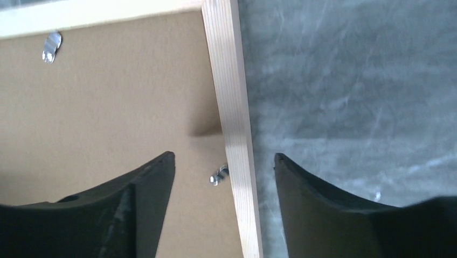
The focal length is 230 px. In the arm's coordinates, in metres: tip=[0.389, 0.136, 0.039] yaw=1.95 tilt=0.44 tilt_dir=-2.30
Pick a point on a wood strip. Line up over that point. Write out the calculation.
Wood strip: at (219, 10)
Spot straight below the gripper: (230, 141)
Error right in the image ≈ -0.003 m
Error up in the image ≈ 0.084 m
Image right, in the arm's axes = (cos(yaw), sin(yaw)) = (cos(1.95), sin(1.95)) = (-0.370, 0.929)
Image up, in the arm's axes = (-sin(yaw), cos(yaw)) = (-0.929, -0.370)
Move = error right × image right + error up × image up = -0.003 × (-0.370, 0.929) + 0.084 × (-0.929, -0.370) = (-0.077, -0.034) m
New position = tip + move = (0.389, 0.136) + (-0.077, -0.034) = (0.312, 0.102) m
Length of the move = √((-0.077)² + (-0.034)²) = 0.084 m
Already lined up (within 0.02 m)? 0.084 ≥ 0.02, so no
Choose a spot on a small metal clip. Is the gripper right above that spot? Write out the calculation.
Small metal clip: at (53, 42)
Spot straight below the gripper: (230, 141)
Error right in the image ≈ -0.126 m
Error up in the image ≈ 0.065 m
Image right, in the arm's axes = (cos(yaw), sin(yaw)) = (cos(1.95), sin(1.95)) = (-0.370, 0.929)
Image up, in the arm's axes = (-sin(yaw), cos(yaw)) = (-0.929, -0.370)
Move = error right × image right + error up × image up = -0.126 × (-0.370, 0.929) + 0.065 × (-0.929, -0.370) = (-0.014, -0.141) m
New position = tip + move = (0.389, 0.136) + (-0.014, -0.141) = (0.375, -0.005) m
Length of the move = √((-0.014)² + (-0.141)²) = 0.142 m
Lined up (within 0.02 m)? 0.142 ≥ 0.02, so no
